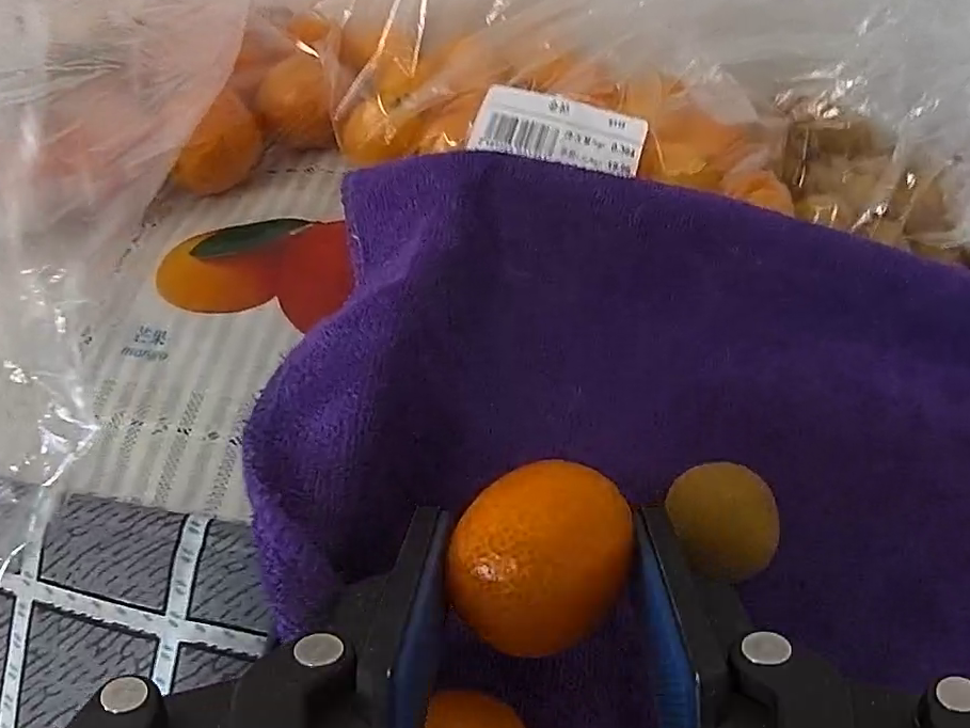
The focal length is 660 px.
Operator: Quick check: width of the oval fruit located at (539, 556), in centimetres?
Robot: 3.0 cm.
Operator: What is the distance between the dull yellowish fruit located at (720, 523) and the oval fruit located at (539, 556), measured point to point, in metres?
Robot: 0.049 m.
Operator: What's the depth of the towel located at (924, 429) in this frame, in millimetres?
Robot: 177 mm.
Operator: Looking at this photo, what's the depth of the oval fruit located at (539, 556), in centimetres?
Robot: 9.9 cm.
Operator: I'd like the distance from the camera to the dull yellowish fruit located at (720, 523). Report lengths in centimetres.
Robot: 13.0 cm.
